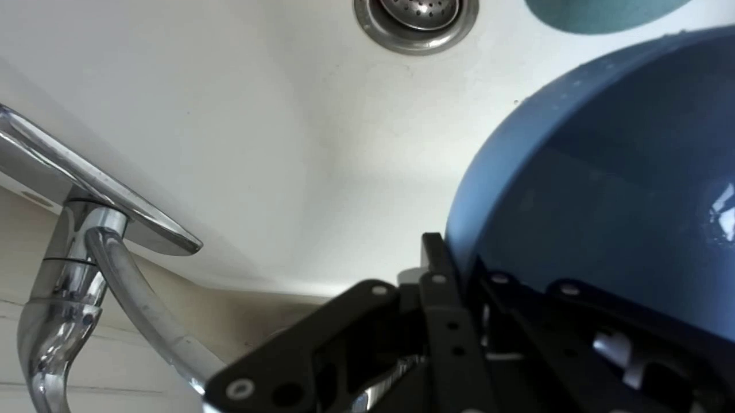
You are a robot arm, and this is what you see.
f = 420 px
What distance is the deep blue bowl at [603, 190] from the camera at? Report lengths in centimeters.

18.8 cm

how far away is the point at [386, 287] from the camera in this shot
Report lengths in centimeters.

12.0 cm

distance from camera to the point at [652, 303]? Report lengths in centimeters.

19.9 cm

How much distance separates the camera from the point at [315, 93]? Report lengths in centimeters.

51.5 cm

